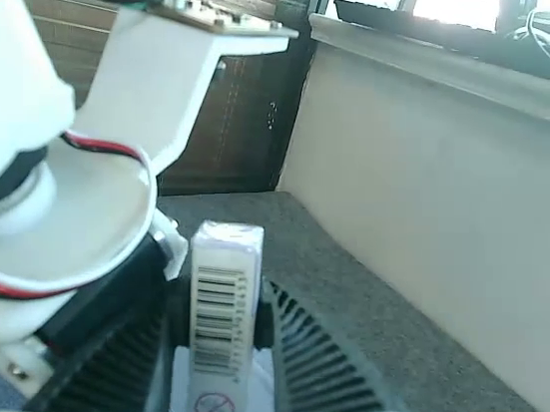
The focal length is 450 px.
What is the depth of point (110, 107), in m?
0.13
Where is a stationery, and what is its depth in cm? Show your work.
Pixel: (225, 306)
Endpoints: (189, 329), (253, 334)
Size in the image = sqrt((253 - 189)**2 + (334 - 329)**2) = 64 px
Actual size ~ 1.6 cm
Distance from the camera = focal length * actual size / size in the image = 450 * 1.6 / 64 = 11.2 cm
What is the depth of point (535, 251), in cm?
41.2
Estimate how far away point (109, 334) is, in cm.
9.8
